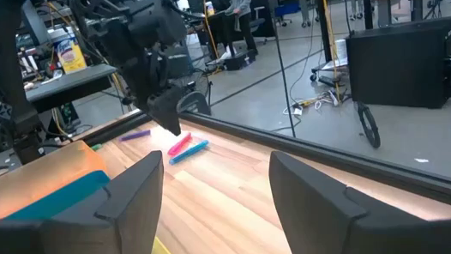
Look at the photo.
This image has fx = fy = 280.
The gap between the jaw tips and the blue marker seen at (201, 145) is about 44.2 cm.
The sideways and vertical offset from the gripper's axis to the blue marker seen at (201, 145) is 0.6 cm right and 19.2 cm down.
